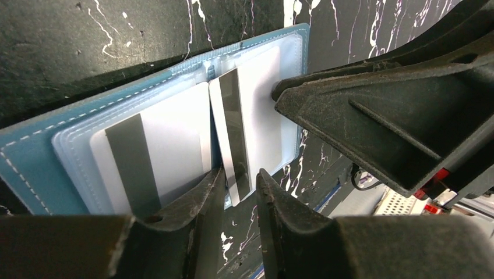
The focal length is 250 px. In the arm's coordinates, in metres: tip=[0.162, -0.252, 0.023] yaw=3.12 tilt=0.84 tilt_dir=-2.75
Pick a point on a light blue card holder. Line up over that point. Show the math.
Light blue card holder: at (40, 168)
Where the gripper would land: (235, 170)
Offset right in the image ≈ -0.082 m
Offset up in the image ≈ 0.045 m
Image right, in the arm's axes = (cos(yaw), sin(yaw)) = (cos(3.12), sin(3.12)) = (-1.000, 0.022)
Image up, in the arm's axes = (-sin(yaw), cos(yaw)) = (-0.022, -1.000)
Move = offset right × image right + offset up × image up = -0.082 × (-1.000, 0.022) + 0.045 × (-0.022, -1.000) = (0.081, -0.047) m
Target = tip + move = (0.162, -0.252) + (0.081, -0.047) = (0.243, -0.299) m
Distance to move = √(0.081² + (-0.047)²) = 0.094 m
Lined up already (within 0.02 m)? 0.094 ≥ 0.02, so no
